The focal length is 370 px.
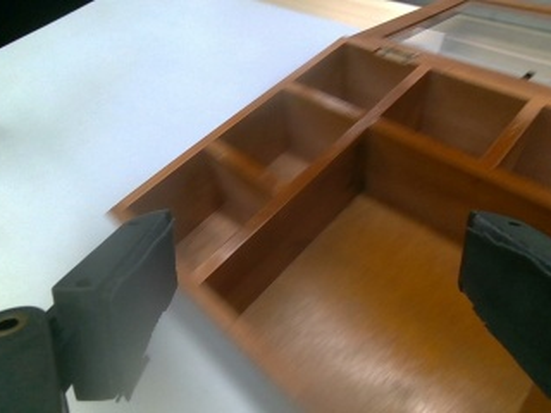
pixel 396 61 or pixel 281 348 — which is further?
pixel 396 61

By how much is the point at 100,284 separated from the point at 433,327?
15.9 cm

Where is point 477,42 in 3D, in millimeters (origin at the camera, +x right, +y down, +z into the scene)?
(175, -142, 317)

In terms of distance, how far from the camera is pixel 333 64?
254 mm

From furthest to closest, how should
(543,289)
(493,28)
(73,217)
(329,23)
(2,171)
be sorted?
1. (329,23)
2. (493,28)
3. (2,171)
4. (73,217)
5. (543,289)

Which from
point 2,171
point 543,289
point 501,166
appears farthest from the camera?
point 2,171

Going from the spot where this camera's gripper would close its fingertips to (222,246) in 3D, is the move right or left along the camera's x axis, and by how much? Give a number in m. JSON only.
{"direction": "left", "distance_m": 0.034}

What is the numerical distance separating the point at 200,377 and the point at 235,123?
13.6 centimetres

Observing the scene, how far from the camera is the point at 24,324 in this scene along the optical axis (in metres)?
0.062

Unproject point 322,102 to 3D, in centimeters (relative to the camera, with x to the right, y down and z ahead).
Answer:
(2.7, -6.0, 21.4)

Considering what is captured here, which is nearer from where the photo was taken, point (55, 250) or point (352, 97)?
point (55, 250)

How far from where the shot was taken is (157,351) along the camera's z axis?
19.3cm

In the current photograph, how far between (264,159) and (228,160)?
0.057 m

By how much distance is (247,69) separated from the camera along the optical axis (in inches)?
13.45

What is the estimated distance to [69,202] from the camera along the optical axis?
271mm

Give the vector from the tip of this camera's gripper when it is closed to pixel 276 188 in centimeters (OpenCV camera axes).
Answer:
(-1.1, -1.7, 6.8)

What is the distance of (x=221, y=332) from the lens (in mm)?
193

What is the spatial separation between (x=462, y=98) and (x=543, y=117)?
0.142 feet

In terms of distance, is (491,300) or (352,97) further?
(352,97)

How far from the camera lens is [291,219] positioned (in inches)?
7.32

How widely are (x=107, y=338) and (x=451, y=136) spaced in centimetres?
23.4

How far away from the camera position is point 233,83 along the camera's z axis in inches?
13.02

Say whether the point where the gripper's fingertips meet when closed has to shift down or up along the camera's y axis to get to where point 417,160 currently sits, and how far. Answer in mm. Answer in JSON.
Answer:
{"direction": "up", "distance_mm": 32}

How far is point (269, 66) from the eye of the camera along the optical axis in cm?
33.9

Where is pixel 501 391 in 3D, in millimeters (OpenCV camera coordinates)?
(96, 79, 155)

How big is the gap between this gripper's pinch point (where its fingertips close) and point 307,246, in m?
0.103

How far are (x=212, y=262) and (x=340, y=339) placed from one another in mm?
73
